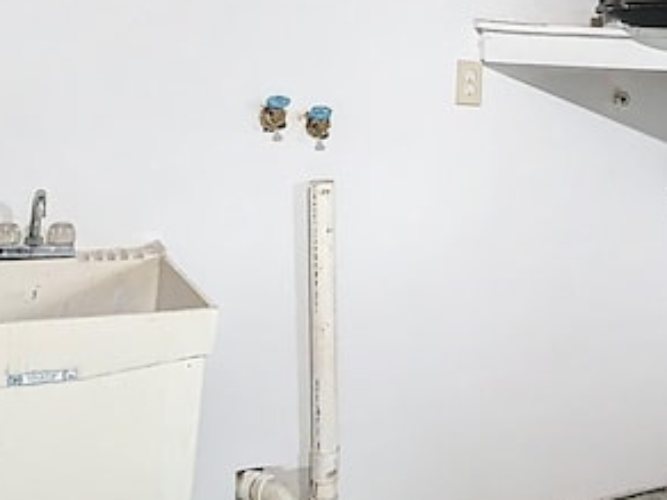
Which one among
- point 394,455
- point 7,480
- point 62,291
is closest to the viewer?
point 7,480

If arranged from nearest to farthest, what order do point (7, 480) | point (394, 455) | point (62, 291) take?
point (7, 480) < point (62, 291) < point (394, 455)

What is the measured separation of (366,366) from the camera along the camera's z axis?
227 centimetres

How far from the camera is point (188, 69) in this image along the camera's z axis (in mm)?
2034

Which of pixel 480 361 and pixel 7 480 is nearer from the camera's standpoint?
pixel 7 480

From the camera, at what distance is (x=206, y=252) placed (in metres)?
2.11

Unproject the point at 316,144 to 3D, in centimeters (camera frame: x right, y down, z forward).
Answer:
(-3, -23, 216)

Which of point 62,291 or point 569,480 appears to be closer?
point 62,291

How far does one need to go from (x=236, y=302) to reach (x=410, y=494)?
2.11 ft

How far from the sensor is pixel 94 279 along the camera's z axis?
1.94 metres

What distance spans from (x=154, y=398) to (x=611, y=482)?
1.53m

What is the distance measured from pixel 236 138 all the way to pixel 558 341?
3.23 ft

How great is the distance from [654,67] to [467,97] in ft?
1.51

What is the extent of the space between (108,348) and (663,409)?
1705 mm

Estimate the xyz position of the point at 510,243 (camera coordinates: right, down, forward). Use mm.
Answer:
(435, -16, 2389)

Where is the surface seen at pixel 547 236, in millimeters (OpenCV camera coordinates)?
(536, -33, 2429)

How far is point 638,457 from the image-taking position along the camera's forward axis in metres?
2.64

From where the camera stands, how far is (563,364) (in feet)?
8.20

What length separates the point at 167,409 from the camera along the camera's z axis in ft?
5.10

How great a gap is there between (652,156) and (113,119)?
4.56ft

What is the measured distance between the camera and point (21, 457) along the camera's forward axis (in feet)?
4.95

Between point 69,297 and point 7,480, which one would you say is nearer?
point 7,480

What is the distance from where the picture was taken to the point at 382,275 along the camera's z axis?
7.40ft
